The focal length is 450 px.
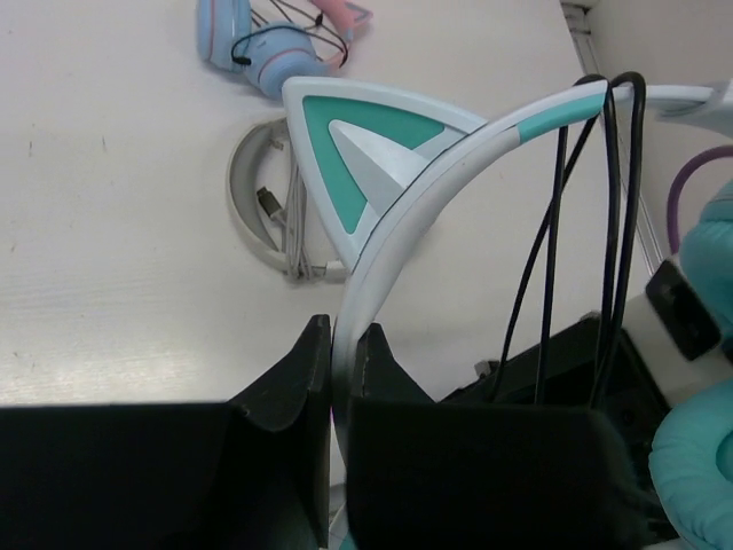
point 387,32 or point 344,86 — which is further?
point 387,32

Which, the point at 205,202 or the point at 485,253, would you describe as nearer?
the point at 205,202

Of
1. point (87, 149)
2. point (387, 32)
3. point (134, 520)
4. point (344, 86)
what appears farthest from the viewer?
point (387, 32)

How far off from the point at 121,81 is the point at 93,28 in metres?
0.07

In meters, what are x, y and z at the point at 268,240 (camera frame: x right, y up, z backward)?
(-0.100, 0.040, -0.460)

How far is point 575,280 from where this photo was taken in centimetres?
63.2

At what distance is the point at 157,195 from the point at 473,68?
49.1cm

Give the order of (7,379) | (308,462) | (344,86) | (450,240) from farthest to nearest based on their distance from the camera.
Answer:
(450,240) → (7,379) → (344,86) → (308,462)

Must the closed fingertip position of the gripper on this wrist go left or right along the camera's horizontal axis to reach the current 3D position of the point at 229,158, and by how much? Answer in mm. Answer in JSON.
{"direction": "left", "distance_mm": 134}

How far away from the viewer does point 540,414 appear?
0.113ft

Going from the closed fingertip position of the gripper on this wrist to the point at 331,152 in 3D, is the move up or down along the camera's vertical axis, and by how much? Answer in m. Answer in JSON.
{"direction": "up", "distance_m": 0.049}

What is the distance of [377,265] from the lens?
11.9 cm

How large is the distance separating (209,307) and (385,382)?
400mm

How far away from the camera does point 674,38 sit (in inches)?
28.15

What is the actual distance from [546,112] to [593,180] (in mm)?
681

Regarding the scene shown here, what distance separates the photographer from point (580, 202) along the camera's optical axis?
0.68 metres

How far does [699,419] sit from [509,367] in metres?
0.09

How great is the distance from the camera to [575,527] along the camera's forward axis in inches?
1.16

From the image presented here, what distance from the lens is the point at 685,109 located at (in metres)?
0.12

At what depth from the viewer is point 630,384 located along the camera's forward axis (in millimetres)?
211

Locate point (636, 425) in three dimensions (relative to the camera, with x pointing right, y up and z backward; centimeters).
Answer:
(12.4, -6.7, -20.5)

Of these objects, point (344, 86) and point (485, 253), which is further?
point (485, 253)

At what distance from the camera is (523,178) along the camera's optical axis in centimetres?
65.0

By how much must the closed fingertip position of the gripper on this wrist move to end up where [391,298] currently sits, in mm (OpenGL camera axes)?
(35, -6, -378)

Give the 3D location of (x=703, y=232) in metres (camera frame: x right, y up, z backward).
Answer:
(0.104, 0.015, -0.138)

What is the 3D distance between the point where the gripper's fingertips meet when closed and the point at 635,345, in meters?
0.16

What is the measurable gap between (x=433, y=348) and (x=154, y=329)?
302mm
